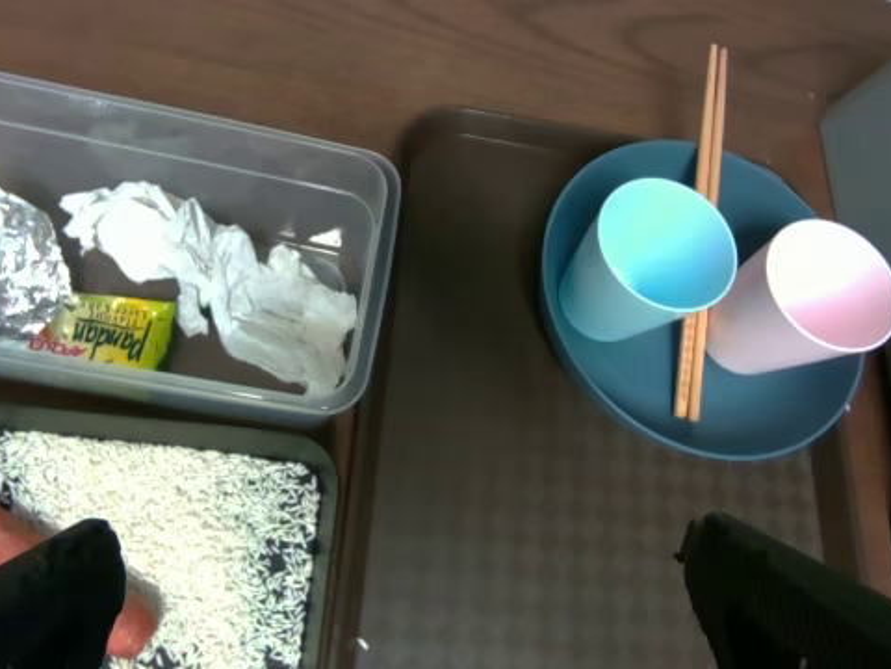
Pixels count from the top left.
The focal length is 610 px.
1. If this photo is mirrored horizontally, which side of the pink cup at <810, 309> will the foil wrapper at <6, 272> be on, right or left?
right
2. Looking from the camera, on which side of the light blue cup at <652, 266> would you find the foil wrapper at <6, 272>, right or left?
left
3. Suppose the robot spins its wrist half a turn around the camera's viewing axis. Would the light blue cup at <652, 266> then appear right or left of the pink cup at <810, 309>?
right
